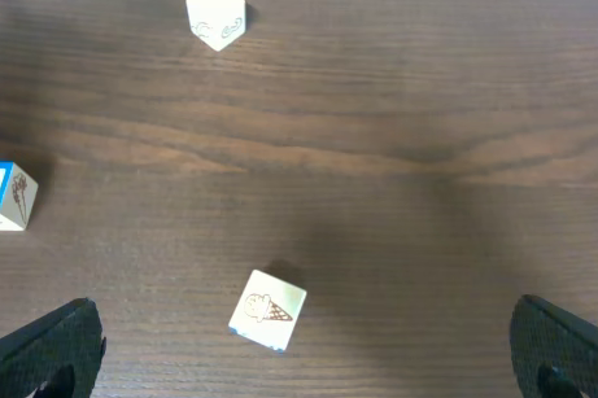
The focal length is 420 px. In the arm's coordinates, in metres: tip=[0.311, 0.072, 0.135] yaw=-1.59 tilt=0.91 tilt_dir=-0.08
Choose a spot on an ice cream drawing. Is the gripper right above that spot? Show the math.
Ice cream drawing: at (261, 309)
Spot straight below the gripper: (277, 368)
Offset right in the picture ≈ -0.009 m
Offset up in the picture ≈ 0.025 m
Picture right, in the arm's axes = (cos(yaw), sin(yaw)) = (cos(-1.59), sin(-1.59)) = (-0.019, -1.000)
Picture up, in the arm's axes = (-sin(yaw), cos(yaw)) = (1.000, -0.019)
Move = offset right × picture right + offset up × picture up = -0.009 × (-0.019, -1.000) + 0.025 × (1.000, -0.019) = (0.025, 0.009) m
Target = tip + move = (0.311, 0.072) + (0.025, 0.009) = (0.336, 0.081) m
Length of the move = √(0.025² + 0.009²) = 0.027 m
Lined up (within 0.02 m)? 0.027 ≥ 0.02, so no
